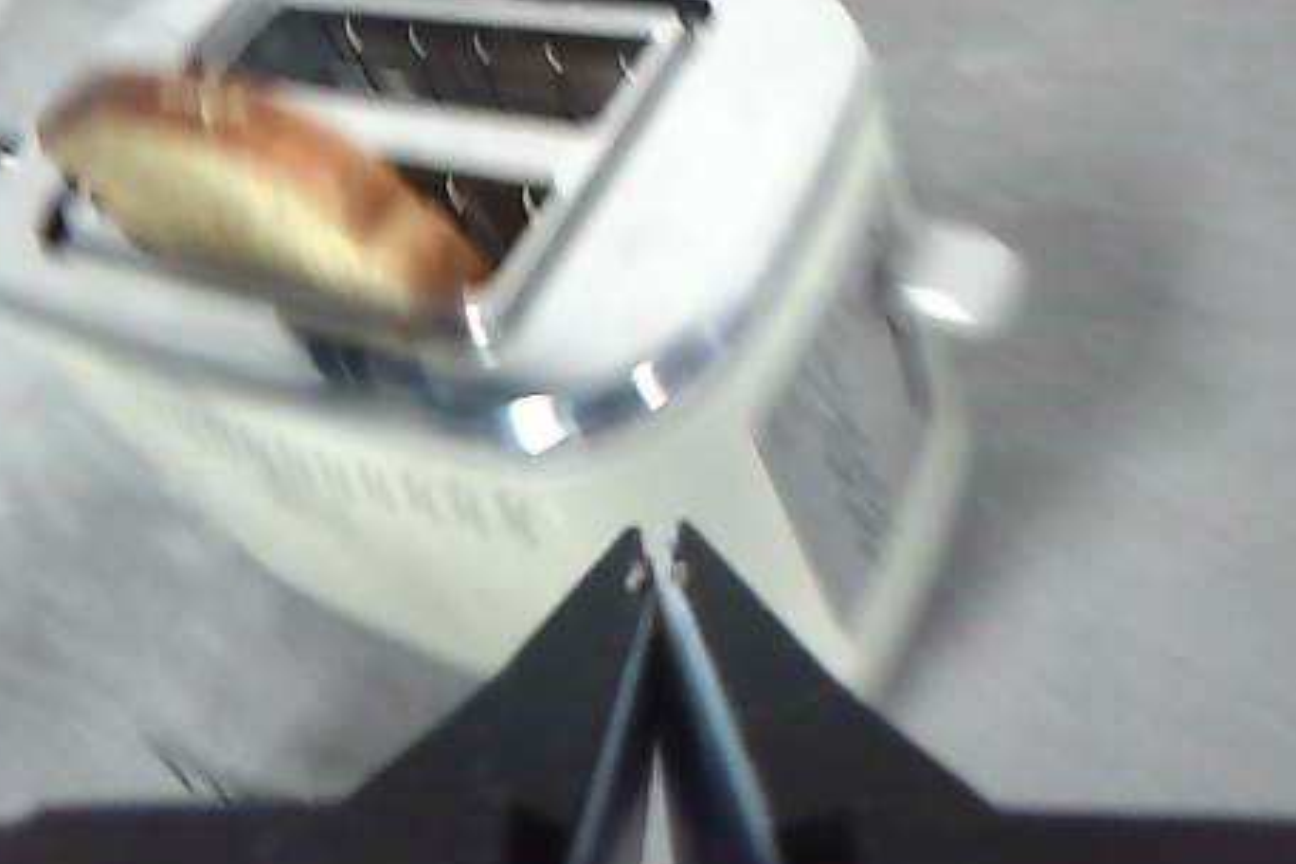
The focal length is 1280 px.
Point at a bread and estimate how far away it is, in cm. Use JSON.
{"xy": [197, 160], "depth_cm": 29.3}
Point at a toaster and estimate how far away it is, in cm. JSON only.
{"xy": [709, 328], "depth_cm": 26.6}
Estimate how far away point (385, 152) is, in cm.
32.9
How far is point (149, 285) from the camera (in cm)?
32.8
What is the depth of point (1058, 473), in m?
0.42
